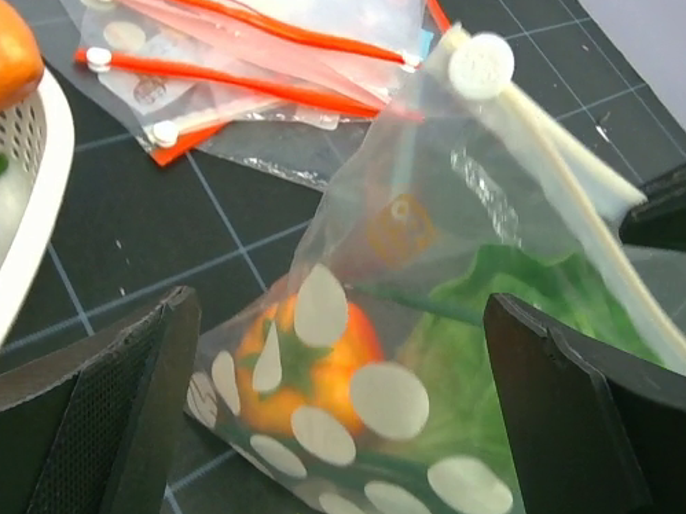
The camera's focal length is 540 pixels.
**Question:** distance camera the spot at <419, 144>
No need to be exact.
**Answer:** The depth is 16 cm.

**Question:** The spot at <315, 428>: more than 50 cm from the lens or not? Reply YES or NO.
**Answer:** NO

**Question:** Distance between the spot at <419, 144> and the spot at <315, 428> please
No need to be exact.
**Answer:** Close to 12 cm.

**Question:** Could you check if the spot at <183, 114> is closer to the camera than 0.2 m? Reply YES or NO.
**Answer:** NO

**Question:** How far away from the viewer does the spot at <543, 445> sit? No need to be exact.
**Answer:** About 11 cm.

